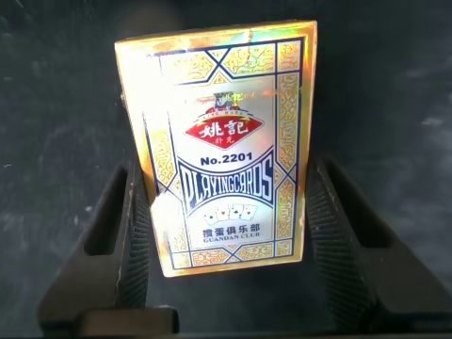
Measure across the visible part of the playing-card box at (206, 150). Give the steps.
Real size ≈ 5.7 cm
Endpoints: (140, 159), (309, 138)
Apparent size = √((309 − 140)² + (159 − 138)²) = 170 px
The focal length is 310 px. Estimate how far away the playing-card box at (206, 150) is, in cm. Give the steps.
Depth = focal length × real size / apparent size = 310 × 5.7 / 170 = 10.4 cm
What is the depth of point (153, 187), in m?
0.107
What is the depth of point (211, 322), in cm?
19.2
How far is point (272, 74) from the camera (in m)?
0.092
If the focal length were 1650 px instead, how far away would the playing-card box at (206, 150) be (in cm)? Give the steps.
Depth = focal length × real size / apparent size = 1650 × 5.7 / 170 = 55.3 cm
